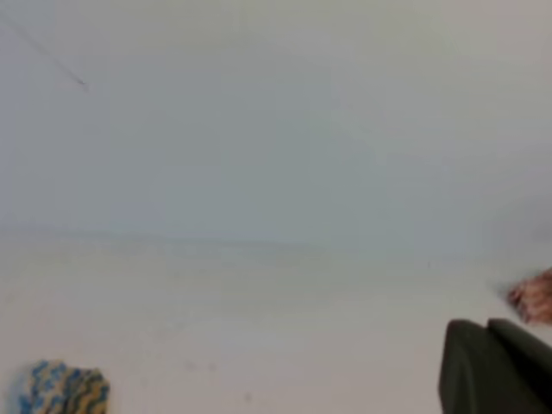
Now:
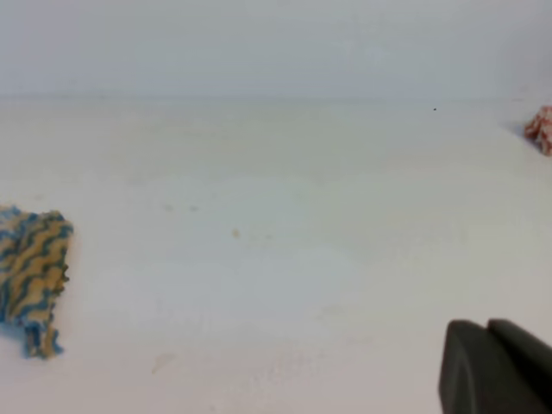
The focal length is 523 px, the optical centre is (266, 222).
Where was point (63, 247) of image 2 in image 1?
[103, 410]
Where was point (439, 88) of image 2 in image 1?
[435, 244]
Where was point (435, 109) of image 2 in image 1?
[429, 265]
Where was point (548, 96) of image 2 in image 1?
[535, 254]
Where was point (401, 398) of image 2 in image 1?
out of view
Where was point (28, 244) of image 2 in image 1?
[75, 409]
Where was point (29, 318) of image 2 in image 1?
out of view
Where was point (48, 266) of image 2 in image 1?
out of view
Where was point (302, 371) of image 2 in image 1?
out of view
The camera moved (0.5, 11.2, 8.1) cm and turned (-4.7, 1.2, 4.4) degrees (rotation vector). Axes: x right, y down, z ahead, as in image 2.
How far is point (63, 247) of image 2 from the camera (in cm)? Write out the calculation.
Same point in image 1: (103, 410)
Lens distortion: small
With the camera's turn undone = (103, 410) rotated by (4.7, -1.2, -4.4) degrees = (108, 376)
Parallax in y = 376 - 247 = 129 px
Pixels from centre = 376 - 222 = 154 px
Depth = (focal length * move down - pixels from centre * move ahead) / parallax = (523 * 11.2 - 154 * 8.1) / 129 = (5857.6 - 1247.4) / 129 = 4610.2 / 129 = 35.7 cm
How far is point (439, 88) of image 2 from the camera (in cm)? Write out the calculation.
Same point in image 1: (435, 244)
Lens distortion: small
With the camera's turn undone = (435, 244) rotated by (4.7, -1.2, -4.4) degrees = (423, 189)
Parallax in y = 189 - 88 = 101 px
Pixels from centre = 189 - 222 = -33 px
Depth = (focal length * move down - pixels from centre * move ahead) / parallax = (523 * 11.2 - (-33) * 8.1) / 101 = (5857.6 - (-267.3)) / 101 = 6124.9 / 101 = 60.6 cm
